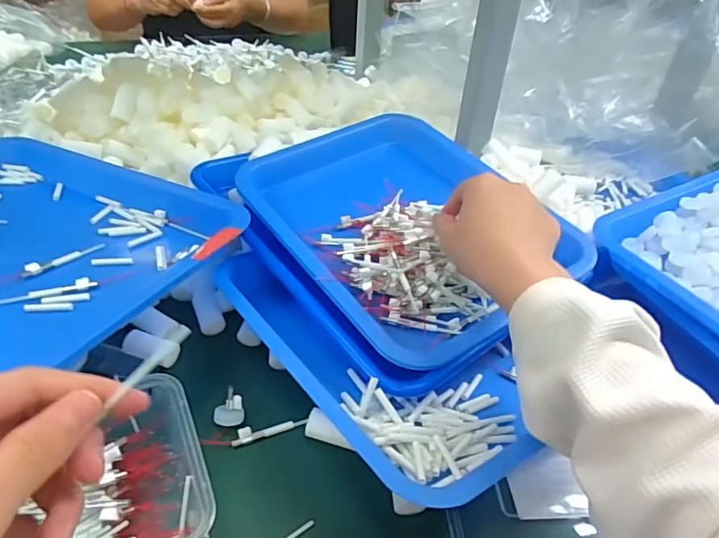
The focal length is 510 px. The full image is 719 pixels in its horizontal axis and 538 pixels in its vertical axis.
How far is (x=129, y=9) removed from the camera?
1057 mm

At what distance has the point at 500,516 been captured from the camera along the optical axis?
1.073ft

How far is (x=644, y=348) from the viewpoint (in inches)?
10.43

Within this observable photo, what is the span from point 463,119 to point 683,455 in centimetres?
43.6

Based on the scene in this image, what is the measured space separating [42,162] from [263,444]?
0.384 meters

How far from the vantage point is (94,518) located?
292 mm

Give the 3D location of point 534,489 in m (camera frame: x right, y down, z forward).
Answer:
(0.115, 0.145, 0.333)

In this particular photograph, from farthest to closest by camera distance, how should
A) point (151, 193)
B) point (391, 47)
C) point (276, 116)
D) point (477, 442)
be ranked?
point (391, 47)
point (276, 116)
point (151, 193)
point (477, 442)

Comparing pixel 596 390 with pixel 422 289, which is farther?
pixel 422 289

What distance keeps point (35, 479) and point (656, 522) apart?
245mm

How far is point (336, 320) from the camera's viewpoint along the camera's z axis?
383 millimetres

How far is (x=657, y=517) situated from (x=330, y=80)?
0.573 m

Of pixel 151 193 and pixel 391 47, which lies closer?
pixel 151 193

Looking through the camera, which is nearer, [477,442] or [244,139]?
[477,442]

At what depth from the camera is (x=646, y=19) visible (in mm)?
627

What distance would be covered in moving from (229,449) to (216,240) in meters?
0.153

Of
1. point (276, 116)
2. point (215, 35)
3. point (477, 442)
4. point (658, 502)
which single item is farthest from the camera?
point (215, 35)

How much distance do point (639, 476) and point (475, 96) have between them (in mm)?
429

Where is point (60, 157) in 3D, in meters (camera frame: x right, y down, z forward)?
(-0.310, -0.116, 0.525)

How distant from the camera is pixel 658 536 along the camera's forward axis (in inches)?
8.77

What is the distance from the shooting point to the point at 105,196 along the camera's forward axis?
488mm

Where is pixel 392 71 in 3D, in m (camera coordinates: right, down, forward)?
(0.052, -0.307, 0.786)

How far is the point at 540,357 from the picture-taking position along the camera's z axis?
0.274 metres
